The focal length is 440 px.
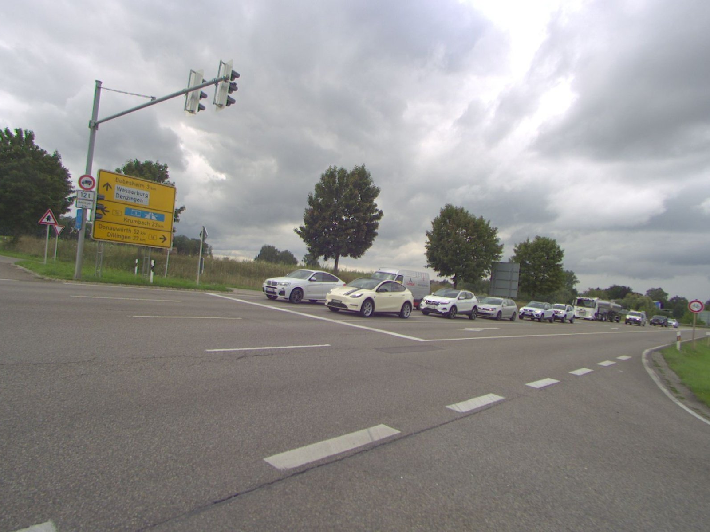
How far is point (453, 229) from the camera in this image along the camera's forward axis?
164ft

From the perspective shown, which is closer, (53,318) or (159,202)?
(53,318)

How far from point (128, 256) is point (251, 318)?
2831 cm

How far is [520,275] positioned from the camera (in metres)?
64.9

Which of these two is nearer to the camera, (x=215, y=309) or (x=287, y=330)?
(x=287, y=330)

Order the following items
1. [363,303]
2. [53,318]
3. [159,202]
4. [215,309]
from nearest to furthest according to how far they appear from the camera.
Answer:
1. [53,318]
2. [215,309]
3. [363,303]
4. [159,202]

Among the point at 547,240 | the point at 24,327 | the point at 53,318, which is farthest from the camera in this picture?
the point at 547,240

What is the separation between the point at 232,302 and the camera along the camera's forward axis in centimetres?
1643

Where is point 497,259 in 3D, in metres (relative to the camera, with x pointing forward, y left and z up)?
(51.04, -16.32, 0.71)

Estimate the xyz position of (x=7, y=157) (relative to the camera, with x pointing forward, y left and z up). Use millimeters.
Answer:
(38753, 31594, 9538)

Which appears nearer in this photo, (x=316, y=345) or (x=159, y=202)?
(x=316, y=345)

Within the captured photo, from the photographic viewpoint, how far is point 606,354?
15312 mm

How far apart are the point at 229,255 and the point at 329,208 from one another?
9.64m

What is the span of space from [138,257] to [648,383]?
3483 centimetres

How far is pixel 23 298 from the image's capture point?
32.7 feet

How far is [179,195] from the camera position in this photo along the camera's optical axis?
20062 millimetres

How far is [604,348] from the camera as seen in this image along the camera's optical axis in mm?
17656

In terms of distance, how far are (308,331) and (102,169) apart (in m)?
12.7

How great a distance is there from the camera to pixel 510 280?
52.5 metres

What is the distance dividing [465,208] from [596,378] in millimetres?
45670

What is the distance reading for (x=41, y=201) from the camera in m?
39.5

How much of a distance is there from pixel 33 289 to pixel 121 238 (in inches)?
259

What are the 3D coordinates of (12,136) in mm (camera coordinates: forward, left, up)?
(40111, 32130, 11700)
